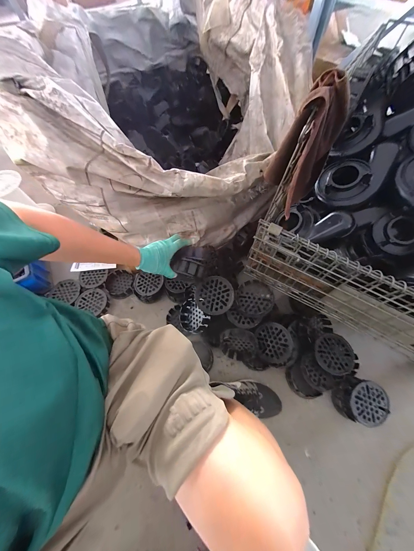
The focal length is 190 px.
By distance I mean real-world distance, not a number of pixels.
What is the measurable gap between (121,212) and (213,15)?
2.910ft

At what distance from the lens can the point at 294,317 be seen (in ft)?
2.48

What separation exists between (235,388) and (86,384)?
0.50m

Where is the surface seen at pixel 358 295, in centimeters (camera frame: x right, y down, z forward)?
(41.2, 5.3, 52.7)

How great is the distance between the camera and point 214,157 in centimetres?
106.1

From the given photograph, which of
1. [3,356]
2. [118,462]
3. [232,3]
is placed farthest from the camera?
[232,3]

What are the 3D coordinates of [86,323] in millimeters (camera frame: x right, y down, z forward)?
(-211, 85, 339)

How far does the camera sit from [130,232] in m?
0.71

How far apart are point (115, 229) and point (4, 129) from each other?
0.39m

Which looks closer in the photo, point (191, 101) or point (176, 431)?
point (176, 431)

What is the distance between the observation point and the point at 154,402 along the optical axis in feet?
0.94

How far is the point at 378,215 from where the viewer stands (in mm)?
534

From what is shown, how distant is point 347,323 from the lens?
2.093ft

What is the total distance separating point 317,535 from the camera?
51.8cm

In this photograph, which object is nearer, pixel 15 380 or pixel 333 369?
pixel 15 380

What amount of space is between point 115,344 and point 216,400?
0.21 m

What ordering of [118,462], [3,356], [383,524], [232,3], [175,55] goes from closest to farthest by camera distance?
[3,356]
[118,462]
[383,524]
[232,3]
[175,55]

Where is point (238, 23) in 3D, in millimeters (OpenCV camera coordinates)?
(118, -954, 734)

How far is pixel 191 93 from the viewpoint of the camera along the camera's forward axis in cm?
111.9

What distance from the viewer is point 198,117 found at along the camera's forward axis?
115.5cm

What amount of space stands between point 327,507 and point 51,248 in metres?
0.95

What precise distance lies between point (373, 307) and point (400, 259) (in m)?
0.14

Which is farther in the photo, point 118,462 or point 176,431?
point 118,462
